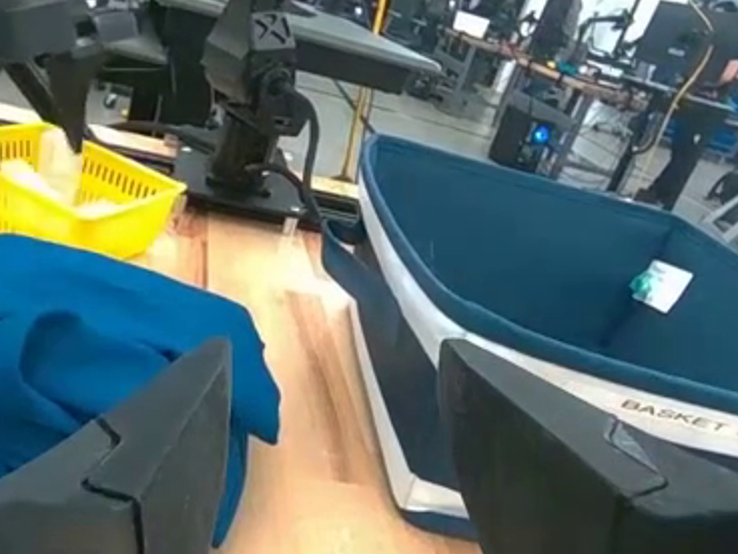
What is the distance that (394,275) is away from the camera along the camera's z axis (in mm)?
310

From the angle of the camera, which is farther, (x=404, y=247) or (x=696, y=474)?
(x=404, y=247)

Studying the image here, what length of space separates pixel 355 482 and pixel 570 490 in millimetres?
295

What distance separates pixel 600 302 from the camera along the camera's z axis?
22.28 inches

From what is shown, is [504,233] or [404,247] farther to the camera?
[504,233]

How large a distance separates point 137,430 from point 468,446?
0.050 metres

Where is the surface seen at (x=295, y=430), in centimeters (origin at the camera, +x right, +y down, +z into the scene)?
(-4.3, 8.7, 37.4)

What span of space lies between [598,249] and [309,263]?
0.777 ft

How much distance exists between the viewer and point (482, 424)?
0.094 metres

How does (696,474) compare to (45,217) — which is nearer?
(696,474)

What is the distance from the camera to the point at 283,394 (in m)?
0.400

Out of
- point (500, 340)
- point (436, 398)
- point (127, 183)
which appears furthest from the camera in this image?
point (127, 183)

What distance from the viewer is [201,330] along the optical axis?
1.014 feet

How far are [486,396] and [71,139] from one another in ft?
1.473

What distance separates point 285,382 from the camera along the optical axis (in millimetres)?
410

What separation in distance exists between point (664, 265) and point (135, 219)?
1.346ft

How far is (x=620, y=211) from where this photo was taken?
540mm

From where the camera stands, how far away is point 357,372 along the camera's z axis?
1.473ft

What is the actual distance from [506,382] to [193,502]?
4.3 cm

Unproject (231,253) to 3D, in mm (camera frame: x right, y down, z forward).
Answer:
(-116, -19, 538)

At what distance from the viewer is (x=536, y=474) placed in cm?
8.0

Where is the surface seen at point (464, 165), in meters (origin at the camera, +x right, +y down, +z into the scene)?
(0.071, -0.085, 0.507)

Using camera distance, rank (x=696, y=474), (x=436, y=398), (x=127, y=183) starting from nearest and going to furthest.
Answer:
1. (x=696, y=474)
2. (x=436, y=398)
3. (x=127, y=183)
